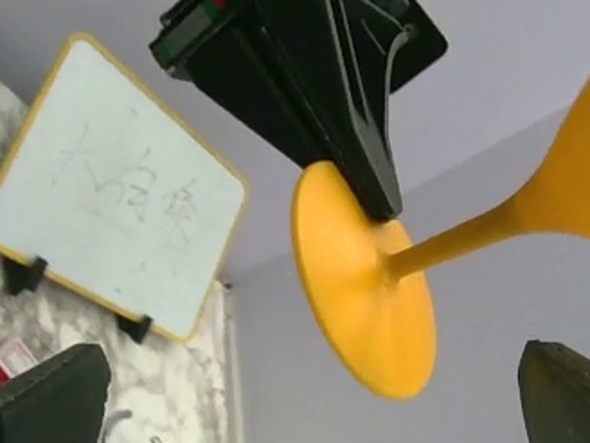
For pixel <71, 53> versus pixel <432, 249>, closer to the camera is pixel <432, 249>.
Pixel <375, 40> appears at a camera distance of 266 millimeters.
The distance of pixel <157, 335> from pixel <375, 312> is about 654 millimeters.
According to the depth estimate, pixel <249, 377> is 938 millimeters from the camera.
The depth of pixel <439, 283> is 863 millimeters.
